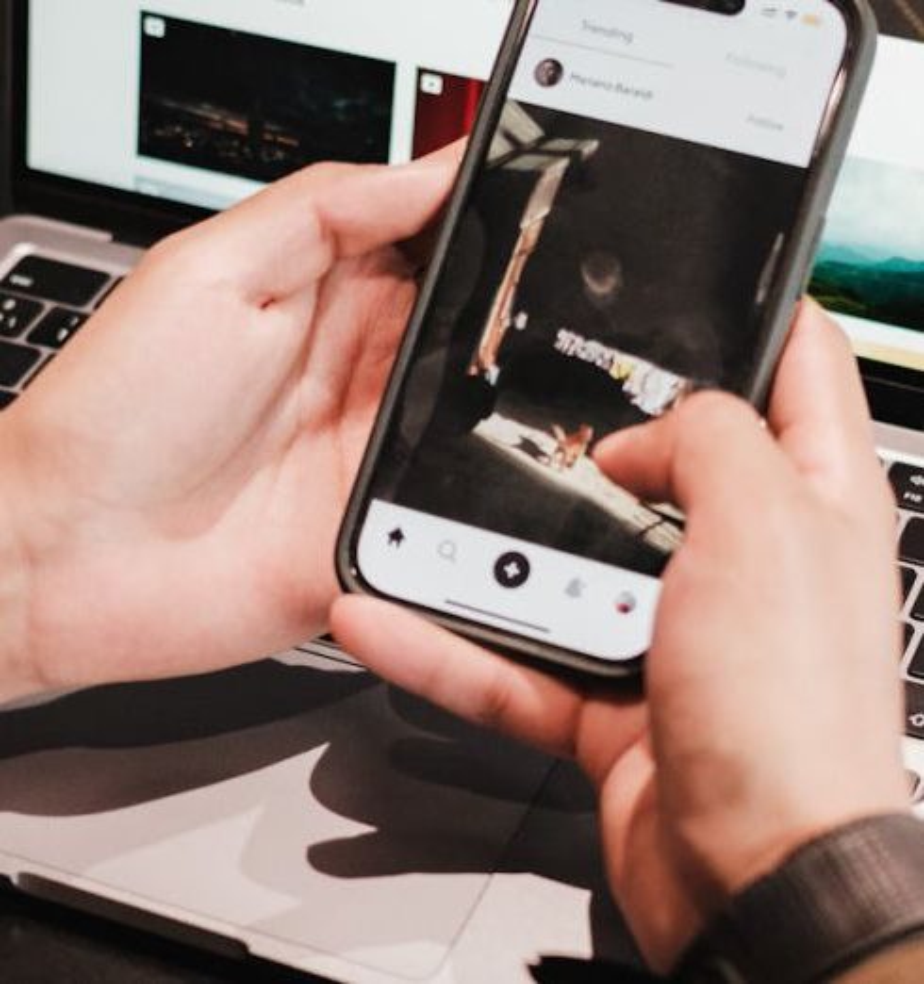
1. Which is more close to camera, pixel 666,756 or the keyboard key at 57,328? Tell me briefly.
Pixel 666,756, it seems.
2. From where this photo was taken, how far away is pixel 202,726? Tell me briefly.
It's roughly 53.3 centimeters from the lens.
3. What is the depth value of pixel 385,298? Tell me briefly.
Roughly 54.4 centimeters.
4. Range to pixel 640,57? Tell me briefly.
About 50.6 centimeters.
5. how far is it pixel 202,726 to the keyboard key at 57,328
Tell me briefly.
It comes to 14.0 centimeters.
